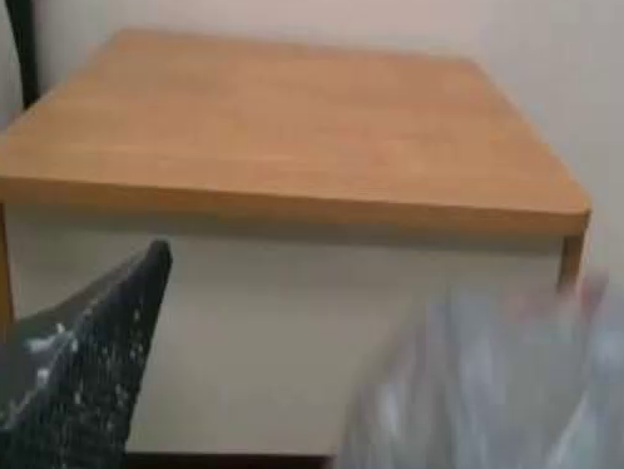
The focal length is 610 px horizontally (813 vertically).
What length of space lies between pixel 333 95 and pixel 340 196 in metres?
0.172

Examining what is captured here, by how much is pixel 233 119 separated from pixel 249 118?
0.012 metres

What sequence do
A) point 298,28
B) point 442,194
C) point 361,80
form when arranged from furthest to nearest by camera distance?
point 298,28, point 361,80, point 442,194

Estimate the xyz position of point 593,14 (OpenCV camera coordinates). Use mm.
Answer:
(333, -195, 690)

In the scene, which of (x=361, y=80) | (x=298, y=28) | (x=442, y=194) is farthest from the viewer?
(x=298, y=28)

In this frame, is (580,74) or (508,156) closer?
(508,156)

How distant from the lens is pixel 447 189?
40.8 cm

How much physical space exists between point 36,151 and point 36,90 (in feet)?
1.077

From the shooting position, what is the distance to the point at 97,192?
383 millimetres

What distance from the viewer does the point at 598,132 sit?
29.02 inches

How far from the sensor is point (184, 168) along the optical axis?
401 millimetres

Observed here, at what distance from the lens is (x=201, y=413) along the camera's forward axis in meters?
0.454

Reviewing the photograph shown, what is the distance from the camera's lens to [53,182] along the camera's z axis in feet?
1.248

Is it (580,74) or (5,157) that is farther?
(580,74)

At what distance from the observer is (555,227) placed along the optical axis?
0.398m

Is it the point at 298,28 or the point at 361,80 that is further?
the point at 298,28

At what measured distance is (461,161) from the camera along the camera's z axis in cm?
45.1

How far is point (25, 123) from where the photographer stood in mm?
449

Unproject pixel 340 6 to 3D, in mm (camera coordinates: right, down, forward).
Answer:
(33, -192, 684)

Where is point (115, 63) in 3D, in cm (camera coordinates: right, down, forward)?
(-17.9, -11.9, 58.0)

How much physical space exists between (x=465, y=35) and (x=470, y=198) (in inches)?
13.48

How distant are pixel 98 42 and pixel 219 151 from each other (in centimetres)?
34.0

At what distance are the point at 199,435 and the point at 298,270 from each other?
124 mm
